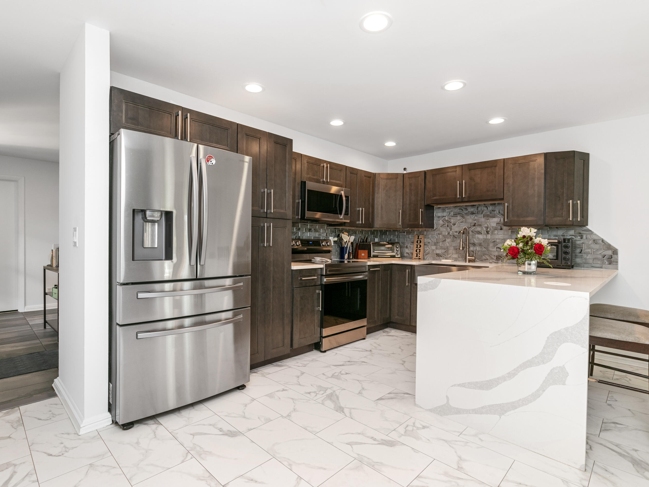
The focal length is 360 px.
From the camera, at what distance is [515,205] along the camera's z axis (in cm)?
404

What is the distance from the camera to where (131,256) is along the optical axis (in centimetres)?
215

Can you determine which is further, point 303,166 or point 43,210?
point 43,210

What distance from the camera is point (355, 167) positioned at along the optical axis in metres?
4.97

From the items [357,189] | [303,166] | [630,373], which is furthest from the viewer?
[357,189]

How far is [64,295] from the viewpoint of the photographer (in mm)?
2594

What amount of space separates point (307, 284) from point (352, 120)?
1.77 m

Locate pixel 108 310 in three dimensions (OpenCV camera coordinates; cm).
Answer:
(-137, 42, 222)

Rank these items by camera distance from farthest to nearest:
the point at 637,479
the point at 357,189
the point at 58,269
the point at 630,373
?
1. the point at 357,189
2. the point at 58,269
3. the point at 630,373
4. the point at 637,479

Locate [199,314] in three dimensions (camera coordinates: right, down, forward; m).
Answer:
(-0.86, 0.49, 2.44)

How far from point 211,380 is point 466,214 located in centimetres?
376

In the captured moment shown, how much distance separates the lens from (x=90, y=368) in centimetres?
214

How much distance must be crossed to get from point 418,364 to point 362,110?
2.34 m

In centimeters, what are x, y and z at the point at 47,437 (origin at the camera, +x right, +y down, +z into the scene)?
(-162, 113, 205)

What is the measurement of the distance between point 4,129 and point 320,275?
3974 millimetres

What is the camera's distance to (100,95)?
2.17 meters

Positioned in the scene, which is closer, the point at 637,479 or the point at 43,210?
the point at 637,479

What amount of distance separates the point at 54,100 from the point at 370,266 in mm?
3648

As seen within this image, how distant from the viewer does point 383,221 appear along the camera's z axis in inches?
197

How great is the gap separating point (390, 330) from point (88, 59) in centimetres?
414

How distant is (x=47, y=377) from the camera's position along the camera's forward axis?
2.94 m

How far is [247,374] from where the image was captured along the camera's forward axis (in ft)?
9.11

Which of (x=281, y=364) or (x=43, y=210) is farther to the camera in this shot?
(x=43, y=210)
